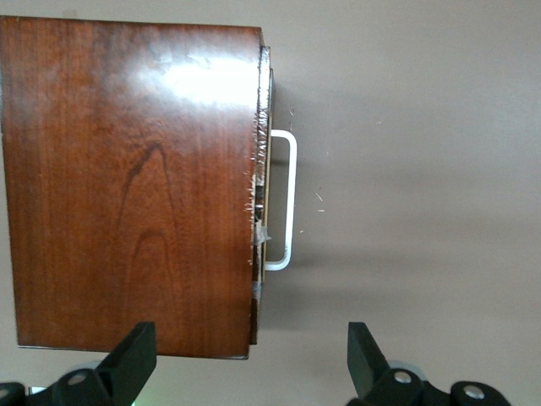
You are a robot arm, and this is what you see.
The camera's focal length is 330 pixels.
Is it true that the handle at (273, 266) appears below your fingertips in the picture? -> no
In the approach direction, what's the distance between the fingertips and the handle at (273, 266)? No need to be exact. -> about 23 cm
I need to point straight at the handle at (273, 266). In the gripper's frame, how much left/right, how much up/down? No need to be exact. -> right by 1 cm; down by 3 cm
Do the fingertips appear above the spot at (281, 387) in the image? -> yes
